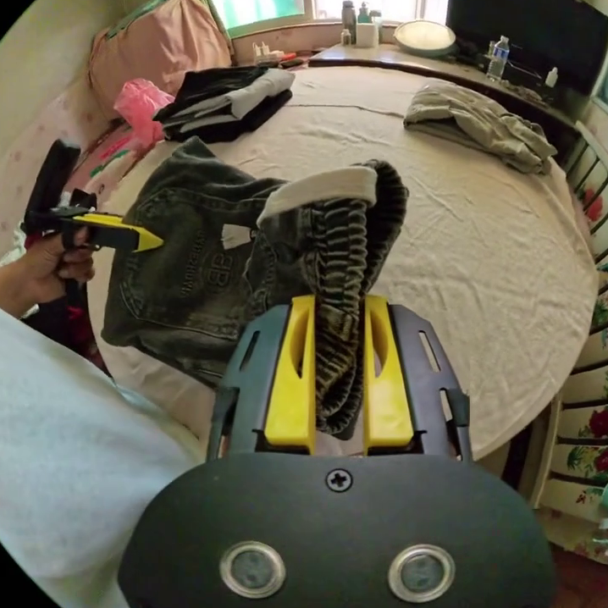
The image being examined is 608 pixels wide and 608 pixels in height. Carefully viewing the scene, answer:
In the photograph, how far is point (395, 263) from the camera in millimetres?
338

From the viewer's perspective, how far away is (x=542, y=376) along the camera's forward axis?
228 mm

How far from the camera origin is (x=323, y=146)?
47.6 centimetres

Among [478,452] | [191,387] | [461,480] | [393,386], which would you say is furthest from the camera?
[191,387]

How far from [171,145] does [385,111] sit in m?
0.679

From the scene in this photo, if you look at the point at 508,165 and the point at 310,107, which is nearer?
the point at 508,165

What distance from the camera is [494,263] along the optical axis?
30.7 cm

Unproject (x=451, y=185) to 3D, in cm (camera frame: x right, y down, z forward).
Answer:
(29.1, -23.9, 38.0)

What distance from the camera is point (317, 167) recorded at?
1.468ft

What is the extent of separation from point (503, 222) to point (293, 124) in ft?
1.869

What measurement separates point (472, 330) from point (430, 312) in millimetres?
70

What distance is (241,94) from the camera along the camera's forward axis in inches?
17.94

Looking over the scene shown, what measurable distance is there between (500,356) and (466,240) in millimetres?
200

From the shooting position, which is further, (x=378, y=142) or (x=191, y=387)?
(x=378, y=142)

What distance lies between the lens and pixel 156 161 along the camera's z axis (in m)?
0.593

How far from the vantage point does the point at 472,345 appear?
272mm

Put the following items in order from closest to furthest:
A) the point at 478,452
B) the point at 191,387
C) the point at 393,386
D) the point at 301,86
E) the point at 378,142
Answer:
the point at 393,386
the point at 478,452
the point at 191,387
the point at 378,142
the point at 301,86

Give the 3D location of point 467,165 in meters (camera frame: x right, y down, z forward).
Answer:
(0.362, -0.316, 0.396)

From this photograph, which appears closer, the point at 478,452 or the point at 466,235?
the point at 478,452

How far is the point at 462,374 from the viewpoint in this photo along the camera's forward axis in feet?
0.857

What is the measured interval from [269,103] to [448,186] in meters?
0.572

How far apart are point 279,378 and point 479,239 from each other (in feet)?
1.384

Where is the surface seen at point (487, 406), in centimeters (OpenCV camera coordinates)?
(24.0, 14.1, 23.8)
